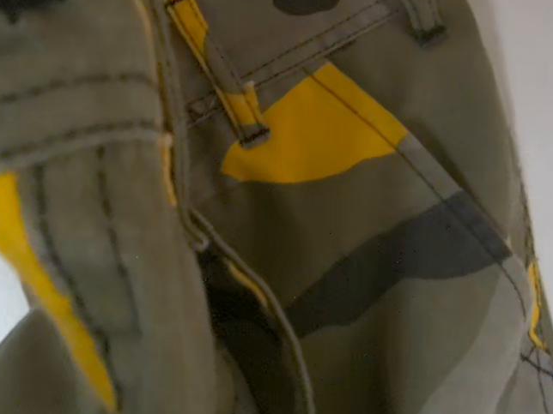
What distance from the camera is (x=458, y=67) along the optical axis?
0.244 metres

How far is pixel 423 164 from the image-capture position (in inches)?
9.71

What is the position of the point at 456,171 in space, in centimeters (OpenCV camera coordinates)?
(7.0, -1.5, 25.4)

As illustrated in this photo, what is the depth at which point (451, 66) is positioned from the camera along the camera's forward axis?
0.243 m

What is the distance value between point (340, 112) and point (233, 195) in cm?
5.2

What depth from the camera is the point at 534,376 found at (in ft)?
0.950

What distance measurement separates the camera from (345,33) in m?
0.229

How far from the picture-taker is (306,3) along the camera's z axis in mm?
223

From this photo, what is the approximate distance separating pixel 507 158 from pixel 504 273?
0.045 meters

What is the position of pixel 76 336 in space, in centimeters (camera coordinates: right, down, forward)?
(-2.8, 1.7, 7.7)

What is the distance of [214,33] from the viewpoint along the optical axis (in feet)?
0.700

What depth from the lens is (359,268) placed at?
0.806ft

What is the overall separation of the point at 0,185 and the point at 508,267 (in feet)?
0.771

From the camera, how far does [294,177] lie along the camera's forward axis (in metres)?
0.233

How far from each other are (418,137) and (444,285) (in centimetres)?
5.7

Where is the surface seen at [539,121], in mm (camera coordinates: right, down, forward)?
(103, -34, 261)
